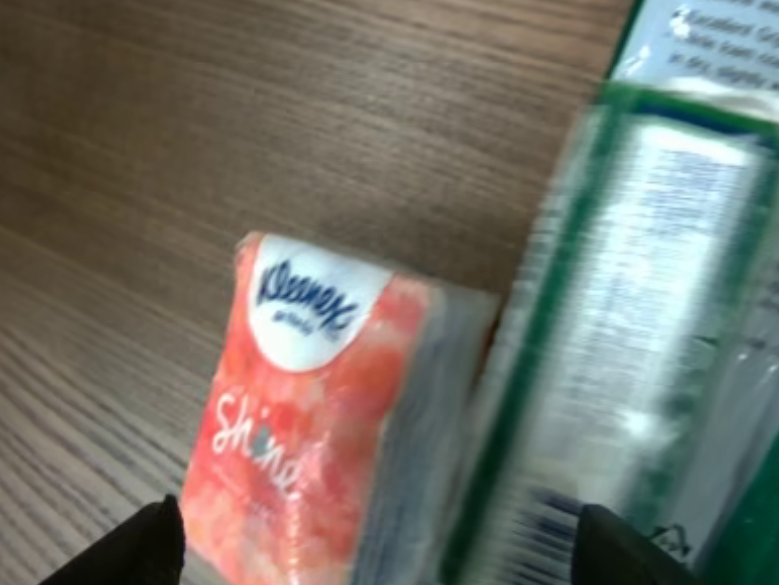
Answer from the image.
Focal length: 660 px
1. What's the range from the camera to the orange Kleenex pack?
about 12.5 cm
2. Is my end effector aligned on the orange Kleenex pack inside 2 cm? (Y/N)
Y
